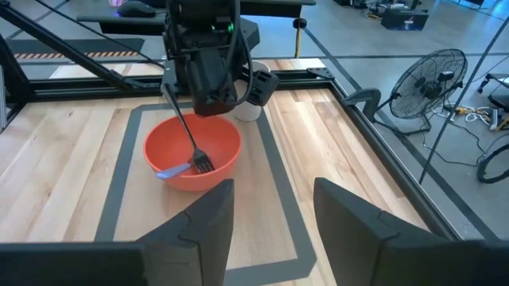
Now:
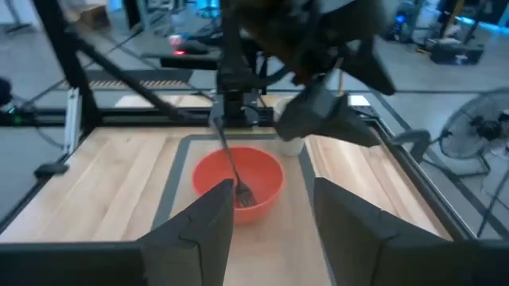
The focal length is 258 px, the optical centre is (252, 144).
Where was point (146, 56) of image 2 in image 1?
[83, 19]
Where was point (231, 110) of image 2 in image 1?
[184, 76]
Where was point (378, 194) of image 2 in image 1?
[335, 152]
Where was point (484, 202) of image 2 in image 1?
[425, 156]
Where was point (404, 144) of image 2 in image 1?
[357, 104]
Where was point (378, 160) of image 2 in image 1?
[334, 120]
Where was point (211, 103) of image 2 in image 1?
[162, 70]
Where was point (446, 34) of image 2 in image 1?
[395, 0]
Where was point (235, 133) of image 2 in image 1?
[190, 101]
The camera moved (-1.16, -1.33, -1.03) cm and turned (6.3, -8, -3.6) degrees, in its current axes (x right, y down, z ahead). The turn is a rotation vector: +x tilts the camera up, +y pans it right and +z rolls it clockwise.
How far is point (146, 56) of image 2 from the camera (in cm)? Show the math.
Same point in image 1: (83, 19)
Lens distortion: small
Without the rotation = (83, 19) rotated by (-6.3, 8, 3.6) degrees = (143, 52)
Shift in y = 52 - 56 = -4 px, too small to triangulate
Estimated depth ≈ 95.8 cm
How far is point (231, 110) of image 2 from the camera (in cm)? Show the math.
Same point in image 1: (184, 76)
Lens distortion: small
Without the rotation = (184, 76) rotated by (-6.3, 8, 3.6) degrees = (226, 104)
Shift in y = 104 - 110 = -6 px, too small to triangulate
Estimated depth ≈ 65.2 cm
